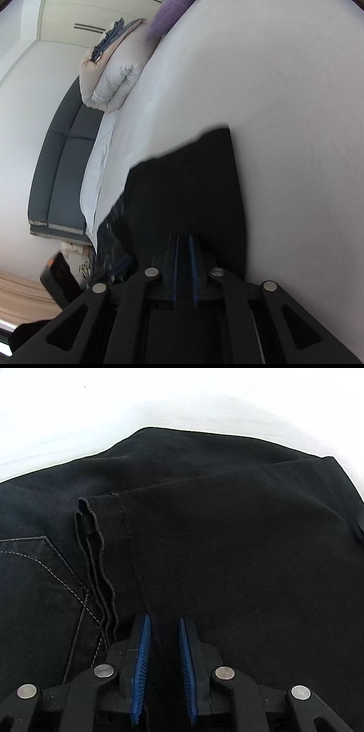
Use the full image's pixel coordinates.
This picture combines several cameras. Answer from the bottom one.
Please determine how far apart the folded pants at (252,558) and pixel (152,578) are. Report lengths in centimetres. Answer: 6.4 cm.
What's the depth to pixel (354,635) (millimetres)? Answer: 143 mm.
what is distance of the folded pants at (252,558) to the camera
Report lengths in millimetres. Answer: 154 mm.
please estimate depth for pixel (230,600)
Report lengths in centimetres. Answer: 13.9 cm.
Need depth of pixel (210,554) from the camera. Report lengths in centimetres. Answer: 14.8 cm.
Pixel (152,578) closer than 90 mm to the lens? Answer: Nope.
